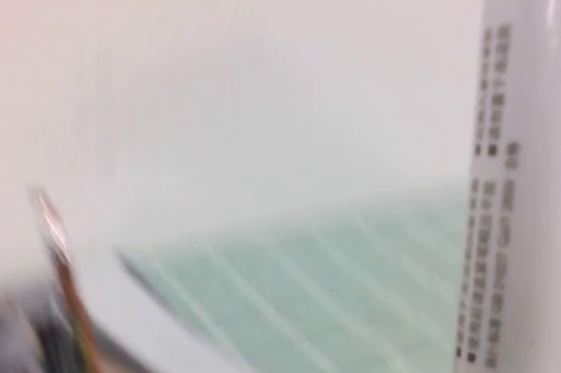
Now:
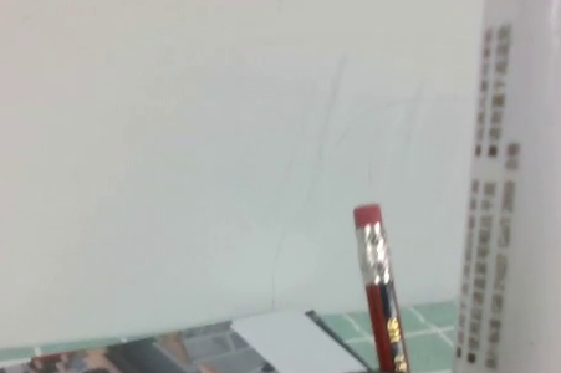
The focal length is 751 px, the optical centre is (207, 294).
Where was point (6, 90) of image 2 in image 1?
out of view
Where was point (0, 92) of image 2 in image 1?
out of view
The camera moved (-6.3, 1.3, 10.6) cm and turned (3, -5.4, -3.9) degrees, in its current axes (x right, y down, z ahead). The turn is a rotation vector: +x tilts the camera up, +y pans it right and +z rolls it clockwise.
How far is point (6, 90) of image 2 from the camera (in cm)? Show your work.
Match in image 1: out of view, so can't triangulate
Estimated depth ≈ 33.8 cm
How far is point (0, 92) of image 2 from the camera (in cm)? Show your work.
Match in image 1: out of view, so can't triangulate
Estimated depth ≈ 33.8 cm
